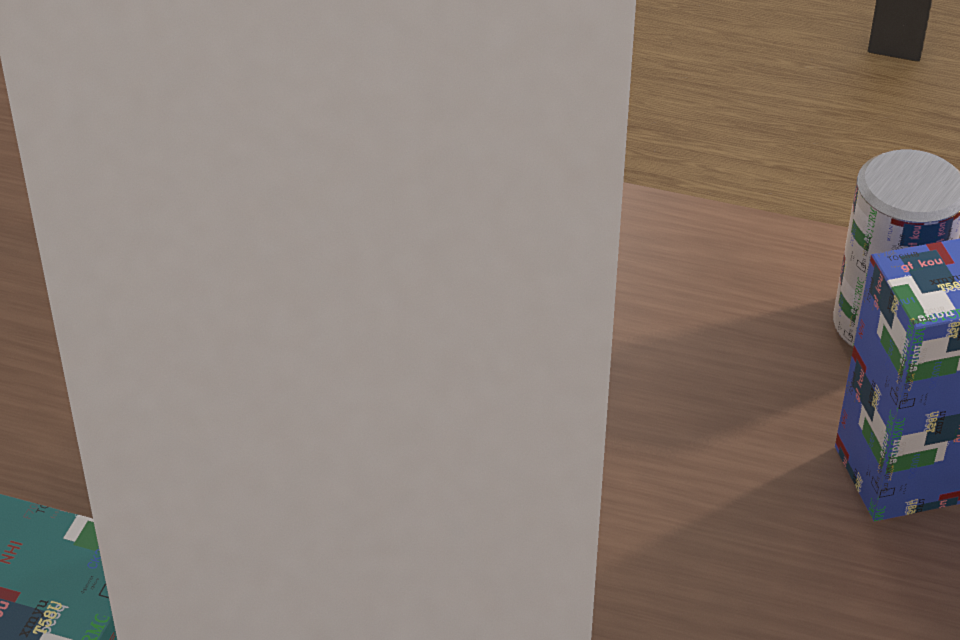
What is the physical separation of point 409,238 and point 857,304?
61.7 centimetres

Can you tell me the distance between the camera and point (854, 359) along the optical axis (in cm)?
114.7

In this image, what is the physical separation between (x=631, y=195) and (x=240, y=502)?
65.0cm

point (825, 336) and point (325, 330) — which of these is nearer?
point (325, 330)

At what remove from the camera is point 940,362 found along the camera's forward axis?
3.536 feet

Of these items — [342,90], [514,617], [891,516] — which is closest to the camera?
[342,90]

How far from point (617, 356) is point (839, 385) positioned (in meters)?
0.14

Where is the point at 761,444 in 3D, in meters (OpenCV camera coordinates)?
(0.170, 0.075, 1.207)

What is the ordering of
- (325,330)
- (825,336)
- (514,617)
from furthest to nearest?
(825,336), (514,617), (325,330)

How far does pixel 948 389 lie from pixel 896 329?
0.05 meters

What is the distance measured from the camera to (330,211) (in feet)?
2.19

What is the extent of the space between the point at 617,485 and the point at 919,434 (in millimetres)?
180

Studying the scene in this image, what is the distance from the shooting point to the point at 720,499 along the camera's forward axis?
3.855 feet

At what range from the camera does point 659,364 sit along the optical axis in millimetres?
1255

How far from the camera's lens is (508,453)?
29.56 inches

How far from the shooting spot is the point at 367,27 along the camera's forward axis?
0.62 m

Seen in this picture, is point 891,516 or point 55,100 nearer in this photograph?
point 55,100

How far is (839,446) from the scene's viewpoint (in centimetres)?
119.6

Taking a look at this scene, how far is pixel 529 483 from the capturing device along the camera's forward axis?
0.76m

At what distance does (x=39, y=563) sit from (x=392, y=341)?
0.42 m

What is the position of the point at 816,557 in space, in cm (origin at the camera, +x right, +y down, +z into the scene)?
(19.2, 13.6, 114.4)

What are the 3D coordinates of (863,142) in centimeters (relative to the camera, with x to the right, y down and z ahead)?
(54.8, -25.4, 286.5)

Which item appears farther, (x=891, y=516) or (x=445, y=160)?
(x=891, y=516)
